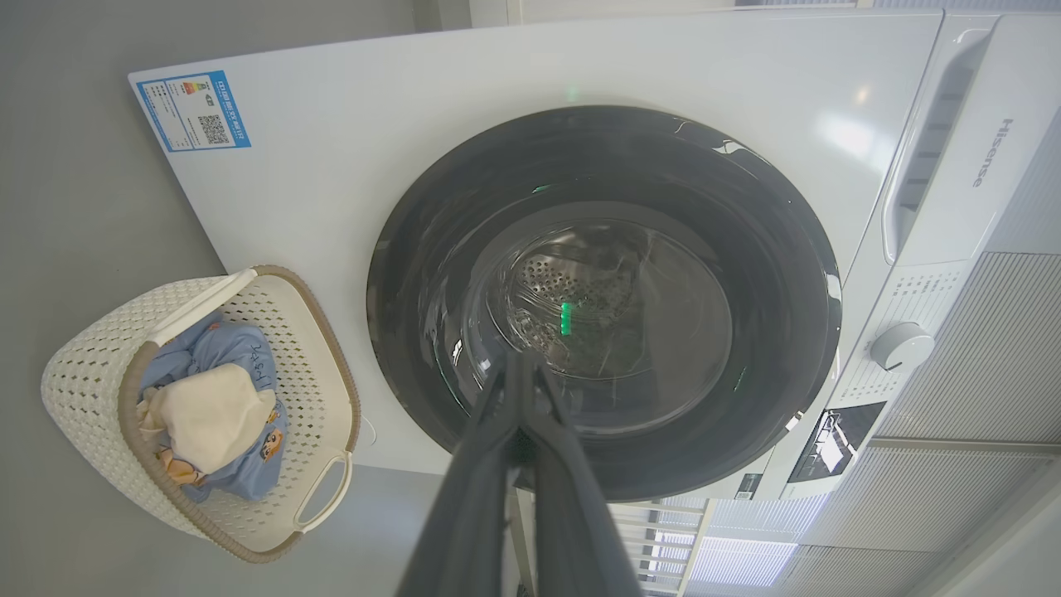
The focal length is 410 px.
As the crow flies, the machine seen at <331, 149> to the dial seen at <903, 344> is 57.8 cm.
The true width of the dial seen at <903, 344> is 5.3 cm.
